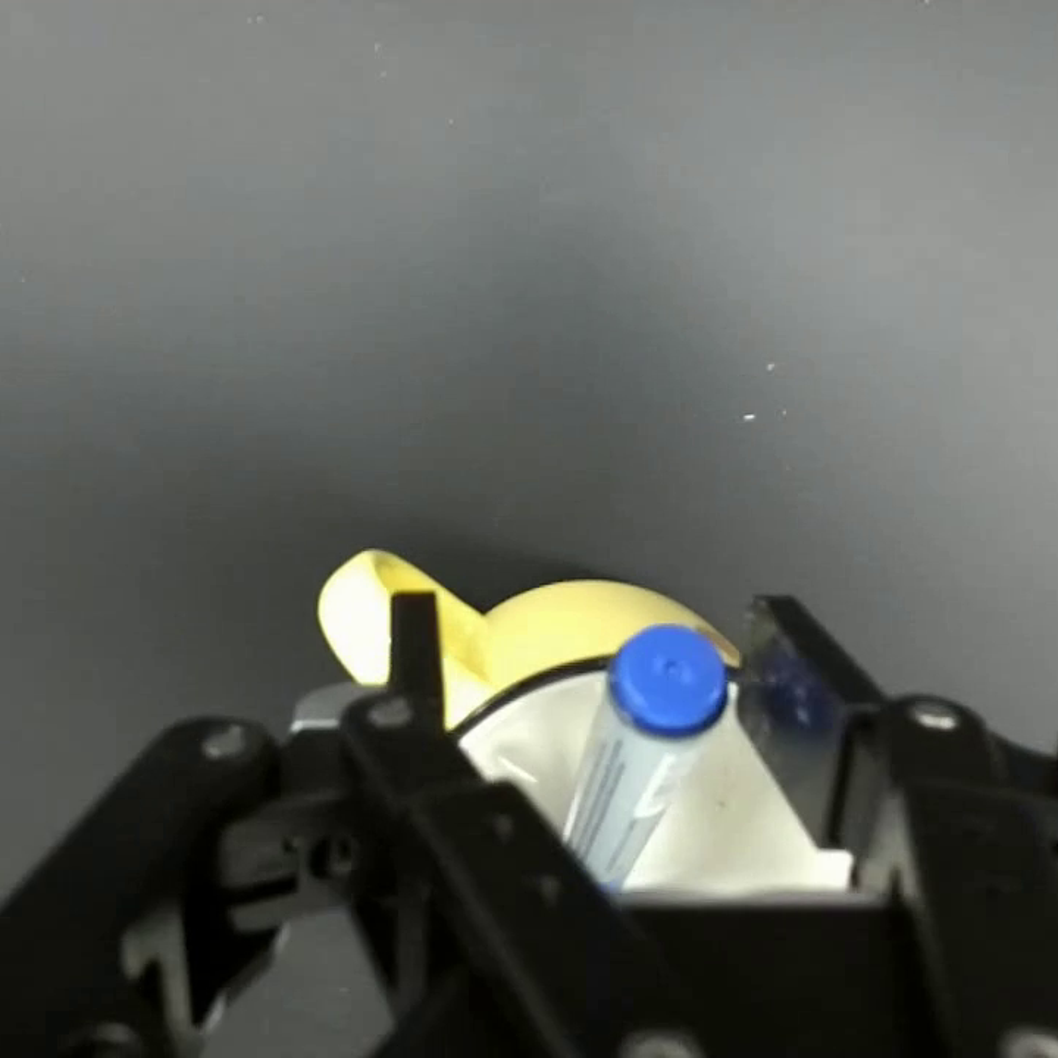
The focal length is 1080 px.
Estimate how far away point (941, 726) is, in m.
0.123
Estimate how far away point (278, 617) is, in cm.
28.0
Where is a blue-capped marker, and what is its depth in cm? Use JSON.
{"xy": [663, 707], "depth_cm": 16.3}
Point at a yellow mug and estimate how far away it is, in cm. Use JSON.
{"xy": [565, 622], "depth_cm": 24.1}
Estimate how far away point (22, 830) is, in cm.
29.6
